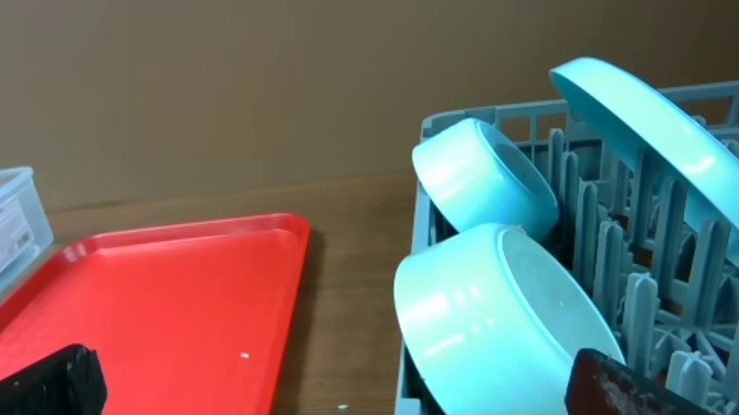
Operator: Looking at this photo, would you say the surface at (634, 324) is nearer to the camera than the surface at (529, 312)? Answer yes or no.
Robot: No.
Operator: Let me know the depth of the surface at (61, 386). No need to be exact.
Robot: About 8 centimeters from the camera.
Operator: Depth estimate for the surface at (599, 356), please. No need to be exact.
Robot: I'd say 9 centimeters.
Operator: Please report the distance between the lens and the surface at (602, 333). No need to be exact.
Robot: Around 25 centimeters.
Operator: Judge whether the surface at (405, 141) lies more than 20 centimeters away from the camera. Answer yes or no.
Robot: Yes.
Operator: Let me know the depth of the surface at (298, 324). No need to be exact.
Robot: I'd estimate 40 centimeters.
